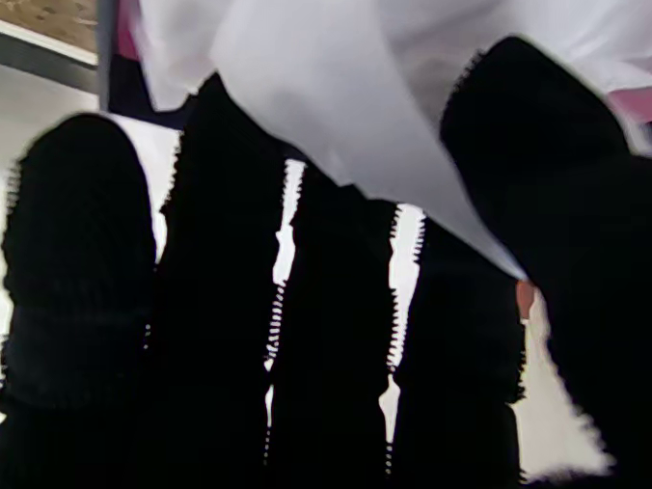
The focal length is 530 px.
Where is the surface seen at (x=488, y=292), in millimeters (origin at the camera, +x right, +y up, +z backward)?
(31, -9, -104)

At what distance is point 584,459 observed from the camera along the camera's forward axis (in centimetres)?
66.8

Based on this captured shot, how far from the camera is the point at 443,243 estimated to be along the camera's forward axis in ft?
0.354

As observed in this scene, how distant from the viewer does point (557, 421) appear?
0.639 metres

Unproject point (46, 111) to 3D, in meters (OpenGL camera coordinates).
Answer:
(-0.190, 0.091, -0.352)

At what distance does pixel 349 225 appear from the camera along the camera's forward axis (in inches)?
4.05

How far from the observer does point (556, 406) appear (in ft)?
2.090

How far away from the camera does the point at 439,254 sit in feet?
0.353

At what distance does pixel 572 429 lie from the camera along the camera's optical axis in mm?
653

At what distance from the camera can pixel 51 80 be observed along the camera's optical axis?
0.353 m

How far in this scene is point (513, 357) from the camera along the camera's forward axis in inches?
4.08

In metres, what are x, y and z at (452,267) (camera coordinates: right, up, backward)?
(0.025, -0.005, -0.105)
